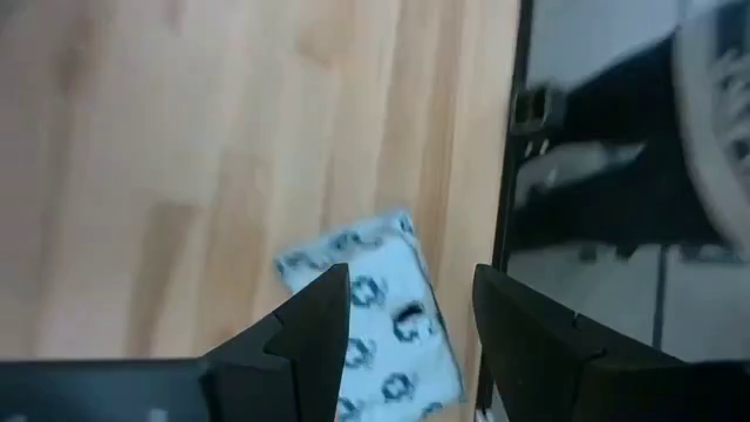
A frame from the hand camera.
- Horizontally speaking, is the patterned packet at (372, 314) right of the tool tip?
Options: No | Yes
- No
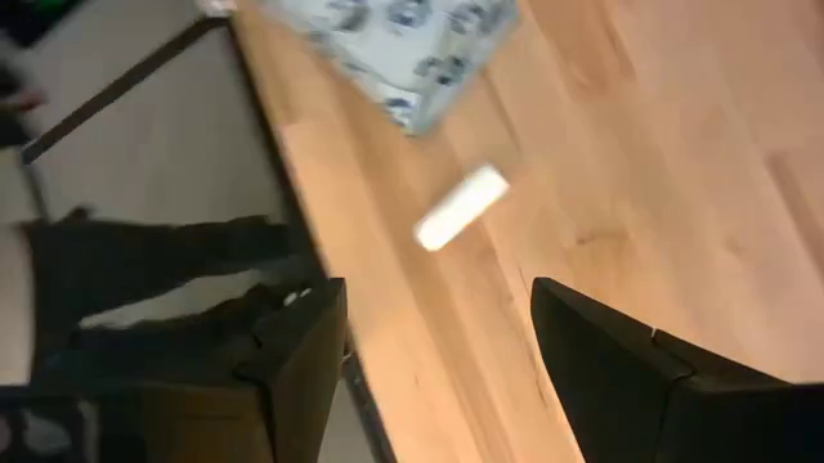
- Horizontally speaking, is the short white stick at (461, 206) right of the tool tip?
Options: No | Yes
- Yes
